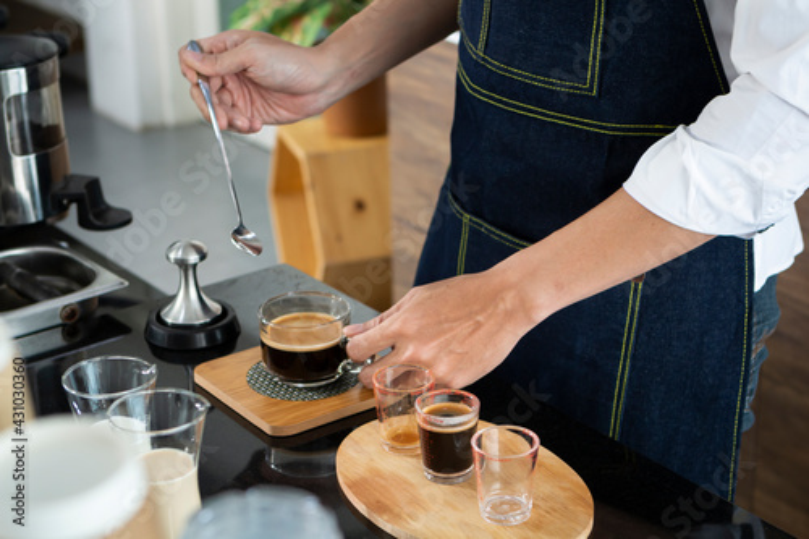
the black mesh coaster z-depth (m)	1.3
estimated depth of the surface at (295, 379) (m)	1.3
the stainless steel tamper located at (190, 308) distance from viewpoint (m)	1.4
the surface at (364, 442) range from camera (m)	1.2
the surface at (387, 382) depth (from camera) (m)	1.2
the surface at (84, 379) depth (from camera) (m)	1.2
